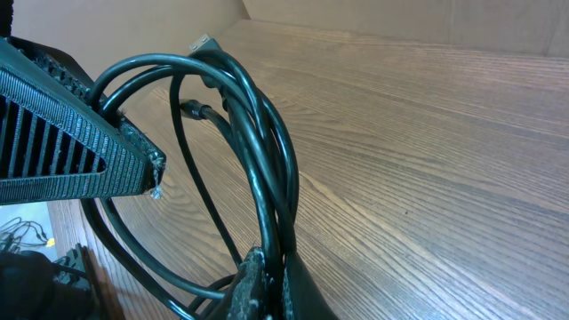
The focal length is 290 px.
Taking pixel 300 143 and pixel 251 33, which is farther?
pixel 251 33

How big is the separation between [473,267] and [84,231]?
67.8 cm

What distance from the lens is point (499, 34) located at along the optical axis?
1.542ft

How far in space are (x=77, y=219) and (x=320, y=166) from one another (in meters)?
0.55

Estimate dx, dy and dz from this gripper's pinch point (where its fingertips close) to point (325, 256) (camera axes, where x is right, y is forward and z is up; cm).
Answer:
(5.7, 28.1, -9.3)

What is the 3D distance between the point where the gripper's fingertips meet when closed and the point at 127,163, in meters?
0.07

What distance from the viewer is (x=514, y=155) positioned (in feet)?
1.21

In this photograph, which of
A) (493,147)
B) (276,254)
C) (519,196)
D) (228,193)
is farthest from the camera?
(228,193)

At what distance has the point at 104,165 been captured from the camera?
10.6 cm

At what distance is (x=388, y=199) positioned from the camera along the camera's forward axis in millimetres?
394

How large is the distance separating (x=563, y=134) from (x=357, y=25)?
452mm

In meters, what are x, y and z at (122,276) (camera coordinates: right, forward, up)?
(-0.269, 0.481, -0.198)

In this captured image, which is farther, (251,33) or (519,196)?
(251,33)

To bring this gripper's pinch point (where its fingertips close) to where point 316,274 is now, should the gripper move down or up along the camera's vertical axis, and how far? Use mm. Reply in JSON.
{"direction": "down", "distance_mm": 113}

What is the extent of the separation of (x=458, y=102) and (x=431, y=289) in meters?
0.29

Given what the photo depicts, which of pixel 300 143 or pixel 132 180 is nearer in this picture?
pixel 132 180

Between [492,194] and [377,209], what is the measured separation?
0.449 ft

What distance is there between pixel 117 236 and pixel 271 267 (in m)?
0.56

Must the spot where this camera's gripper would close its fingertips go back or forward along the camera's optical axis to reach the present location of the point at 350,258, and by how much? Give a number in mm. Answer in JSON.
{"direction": "forward", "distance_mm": 269}

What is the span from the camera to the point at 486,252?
0.31 m

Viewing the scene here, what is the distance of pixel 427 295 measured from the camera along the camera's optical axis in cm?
30.9

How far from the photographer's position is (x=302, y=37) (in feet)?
2.52

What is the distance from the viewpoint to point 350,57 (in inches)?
24.93

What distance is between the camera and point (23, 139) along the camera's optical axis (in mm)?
101

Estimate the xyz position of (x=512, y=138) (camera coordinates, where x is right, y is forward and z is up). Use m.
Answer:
(0.309, 0.383, 0.027)

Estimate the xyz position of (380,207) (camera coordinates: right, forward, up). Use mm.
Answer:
(133, 391, -67)

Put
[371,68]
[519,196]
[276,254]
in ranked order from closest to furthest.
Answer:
[276,254], [519,196], [371,68]
